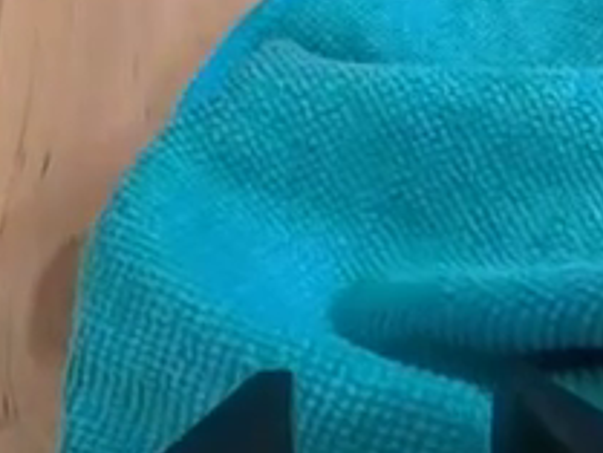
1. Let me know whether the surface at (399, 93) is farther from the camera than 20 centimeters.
no
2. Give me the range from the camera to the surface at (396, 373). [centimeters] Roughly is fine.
Its depth is about 13 centimeters.
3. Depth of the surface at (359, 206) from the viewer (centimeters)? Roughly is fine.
I'd say 16 centimeters.
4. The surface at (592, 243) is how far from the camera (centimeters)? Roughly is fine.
About 15 centimeters.
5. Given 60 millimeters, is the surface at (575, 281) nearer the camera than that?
no
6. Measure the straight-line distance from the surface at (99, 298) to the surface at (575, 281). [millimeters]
I'd say 74 millimeters.
